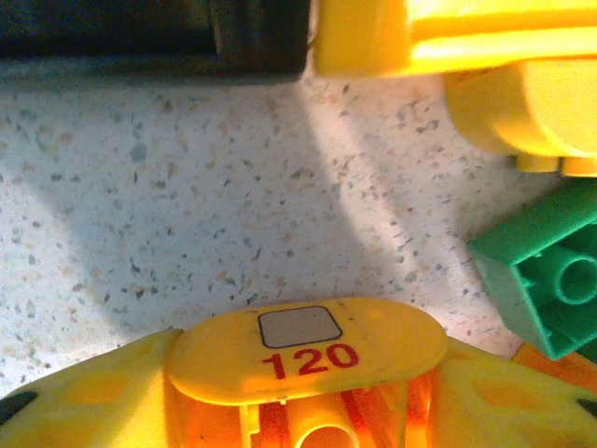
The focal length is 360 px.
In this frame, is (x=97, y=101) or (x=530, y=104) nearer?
(x=530, y=104)

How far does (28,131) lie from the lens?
0.303 feet

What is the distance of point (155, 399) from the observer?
0.202 feet

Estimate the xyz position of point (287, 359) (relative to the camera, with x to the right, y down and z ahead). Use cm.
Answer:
(-0.2, 2.8, 7.5)

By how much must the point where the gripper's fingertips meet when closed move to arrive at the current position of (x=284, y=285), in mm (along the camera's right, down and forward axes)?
(-6, -16, 14)

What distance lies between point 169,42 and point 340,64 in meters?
0.03

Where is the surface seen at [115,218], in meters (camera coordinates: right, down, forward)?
(-0.050, -0.001, 0.099)

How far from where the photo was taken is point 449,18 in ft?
0.20

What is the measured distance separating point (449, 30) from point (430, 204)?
54mm

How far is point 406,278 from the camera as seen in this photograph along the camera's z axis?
11.0cm

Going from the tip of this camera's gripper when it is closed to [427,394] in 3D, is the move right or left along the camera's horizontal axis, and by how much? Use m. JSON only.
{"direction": "right", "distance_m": 0.024}

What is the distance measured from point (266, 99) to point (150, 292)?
0.06m

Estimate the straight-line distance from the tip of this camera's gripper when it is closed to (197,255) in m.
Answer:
0.04

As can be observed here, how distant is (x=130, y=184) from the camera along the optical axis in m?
0.10

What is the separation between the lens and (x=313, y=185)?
10.2 centimetres

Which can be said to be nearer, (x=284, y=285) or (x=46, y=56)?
(x=46, y=56)

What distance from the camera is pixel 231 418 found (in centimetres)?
8.0

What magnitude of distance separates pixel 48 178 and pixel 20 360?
0.05m

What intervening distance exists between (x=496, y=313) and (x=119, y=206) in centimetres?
11.9

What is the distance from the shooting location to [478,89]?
0.09 metres

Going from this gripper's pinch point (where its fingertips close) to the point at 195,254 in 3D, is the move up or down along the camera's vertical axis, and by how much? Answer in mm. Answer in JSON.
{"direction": "up", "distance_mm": 26}

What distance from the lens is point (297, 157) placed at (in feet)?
0.33

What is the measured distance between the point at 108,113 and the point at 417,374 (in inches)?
3.75

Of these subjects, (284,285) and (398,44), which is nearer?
(398,44)

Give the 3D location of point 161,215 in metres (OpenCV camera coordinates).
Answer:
(-0.038, -0.002, 0.100)
